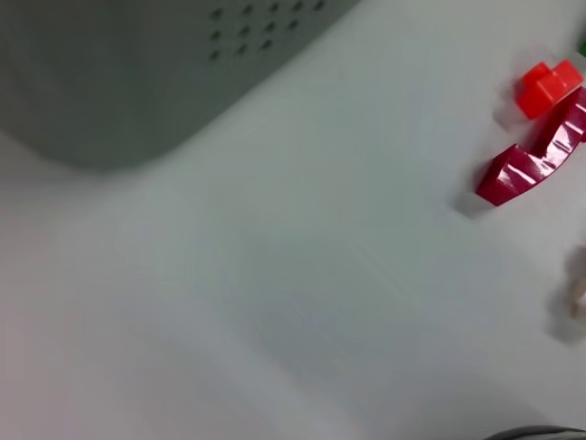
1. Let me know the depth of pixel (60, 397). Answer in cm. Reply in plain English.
The camera is separated from pixel (60, 397) by 20.6 cm.
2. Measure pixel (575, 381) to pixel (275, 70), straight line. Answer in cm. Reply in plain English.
The distance from pixel (575, 381) to pixel (275, 70) is 14.2 cm.
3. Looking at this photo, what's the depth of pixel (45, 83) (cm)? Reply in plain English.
The distance between the lens and pixel (45, 83) is 13.8 cm.
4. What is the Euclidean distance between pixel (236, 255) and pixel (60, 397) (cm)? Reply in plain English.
The estimated distance from pixel (60, 397) to pixel (236, 255) is 6.8 cm.
